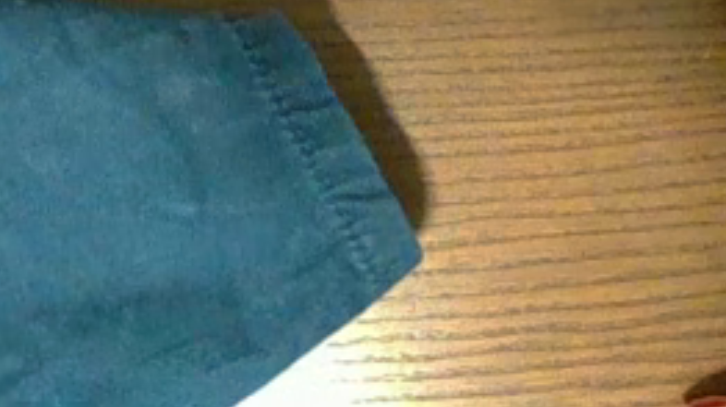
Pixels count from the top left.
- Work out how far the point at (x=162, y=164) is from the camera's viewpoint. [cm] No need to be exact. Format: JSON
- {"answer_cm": 20}
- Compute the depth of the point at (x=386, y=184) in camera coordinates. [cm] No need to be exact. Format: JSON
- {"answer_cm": 21}
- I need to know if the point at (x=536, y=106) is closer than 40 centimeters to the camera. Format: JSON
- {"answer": true}
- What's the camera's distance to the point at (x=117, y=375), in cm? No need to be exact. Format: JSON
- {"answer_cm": 21}
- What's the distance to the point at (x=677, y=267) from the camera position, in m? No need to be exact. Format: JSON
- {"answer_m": 0.21}
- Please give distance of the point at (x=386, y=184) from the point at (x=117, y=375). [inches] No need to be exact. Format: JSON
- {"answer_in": 3}
